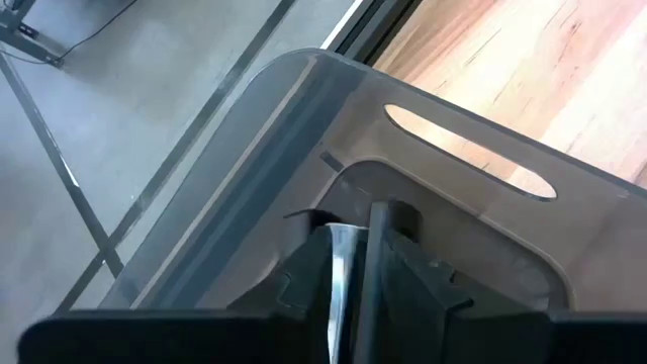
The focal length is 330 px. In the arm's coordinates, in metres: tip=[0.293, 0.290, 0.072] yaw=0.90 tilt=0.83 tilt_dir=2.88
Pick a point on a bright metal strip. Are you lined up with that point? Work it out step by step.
Bright metal strip: at (340, 278)
Where the gripper would land if lowered straight down: (356, 241)
Gap right in the picture ≈ 0.000 m
Gap up in the picture ≈ -0.014 m
Picture right, in the arm's axes = (cos(yaw), sin(yaw)) = (cos(0.90), sin(0.90)) = (0.622, 0.783)
Picture up, in the arm's axes = (-sin(yaw), cos(yaw)) = (-0.783, 0.622)
Move = gap right × picture right + gap up × picture up = 0.000 × (0.622, 0.783) + (-0.014) × (-0.783, 0.622) = (0.011, -0.009) m
New position = tip + move = (0.293, 0.290) + (0.011, -0.009) = (0.304, 0.281) m
Distance to move = √(0.011² + (-0.009)²) = 0.014 m
Lined up (within 0.02 m)? 0.014 < 0.02, so yes
